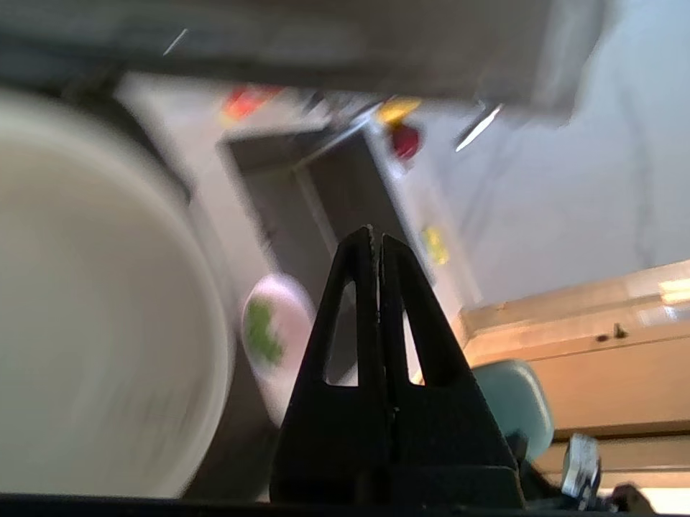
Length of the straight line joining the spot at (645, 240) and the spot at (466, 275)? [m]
0.392 metres
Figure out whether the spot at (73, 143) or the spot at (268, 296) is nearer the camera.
The spot at (73, 143)
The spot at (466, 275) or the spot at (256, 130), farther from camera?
The spot at (466, 275)
